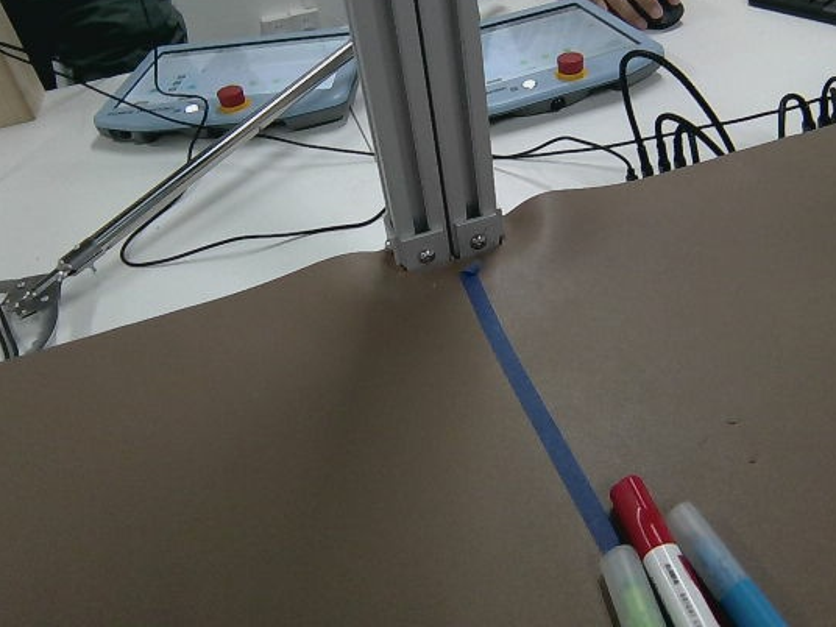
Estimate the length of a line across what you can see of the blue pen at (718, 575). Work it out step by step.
Real size ≈ 1.4 cm
Edges: (706, 585), (737, 561)
Size in pixels = √((737 - 706)² + (585 - 561)²) = 39 px
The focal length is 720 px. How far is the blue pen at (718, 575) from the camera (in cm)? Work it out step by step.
Depth = focal length · real size / size in pixels = 720 · 1.4 / 39 = 25.8 cm
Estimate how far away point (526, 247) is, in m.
0.437
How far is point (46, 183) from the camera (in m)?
0.772
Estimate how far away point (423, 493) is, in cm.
31.4
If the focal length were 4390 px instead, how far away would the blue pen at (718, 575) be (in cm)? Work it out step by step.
Depth = focal length · real size / size in pixels = 4390 · 1.4 / 39 = 157.6 cm
